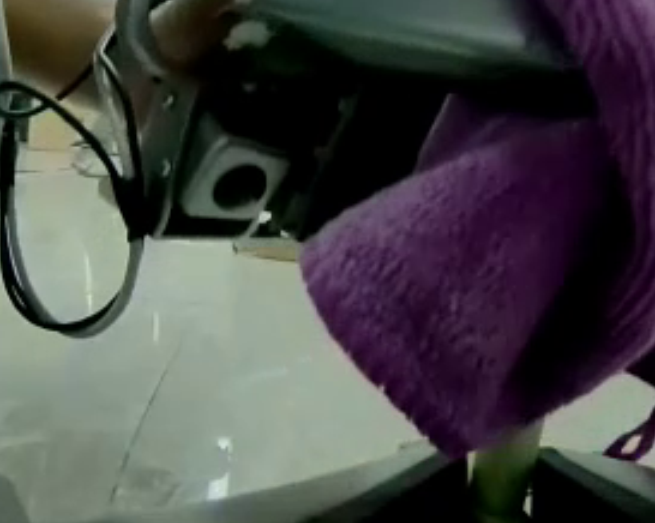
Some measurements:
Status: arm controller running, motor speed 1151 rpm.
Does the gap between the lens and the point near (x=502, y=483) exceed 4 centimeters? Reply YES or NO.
YES
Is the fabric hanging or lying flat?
Hanging down
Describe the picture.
A purple towel hangs in front of dark machinery with looped cables, above a shiny pale tiled floor.
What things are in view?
Purple towel, looped cables, metal bracket, shiny tiled floor
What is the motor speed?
The motor speed is 1151 rpm.
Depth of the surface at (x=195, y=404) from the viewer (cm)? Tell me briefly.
29.3 centimeters from the camera.
